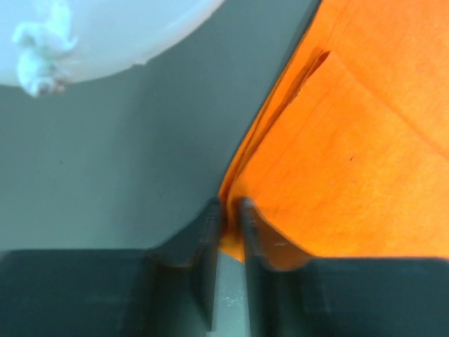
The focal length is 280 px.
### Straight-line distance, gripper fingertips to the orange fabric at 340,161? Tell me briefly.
The orange fabric at 340,161 sits 3 inches from the gripper's fingertips.

